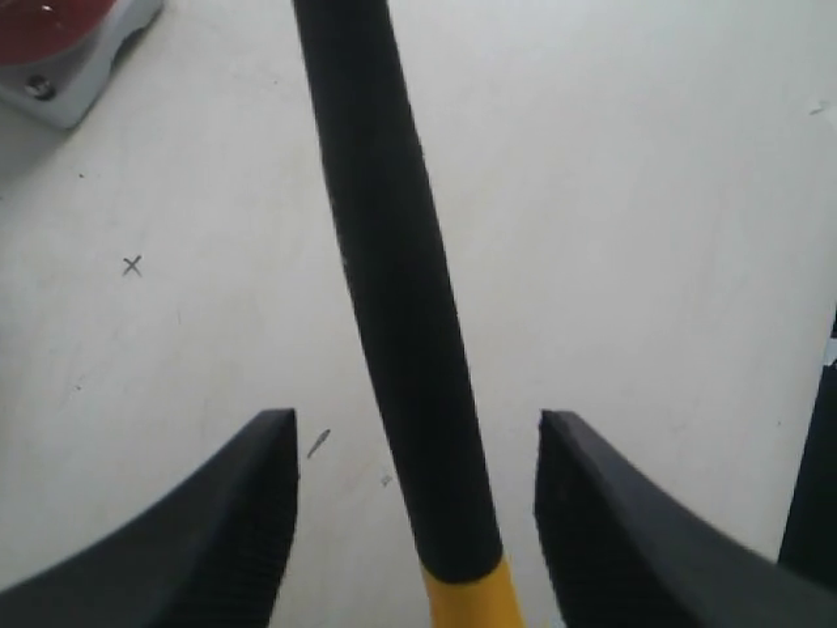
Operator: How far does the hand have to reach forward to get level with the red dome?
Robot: about 147 millimetres
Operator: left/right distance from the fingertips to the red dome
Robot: 135 millimetres to the left
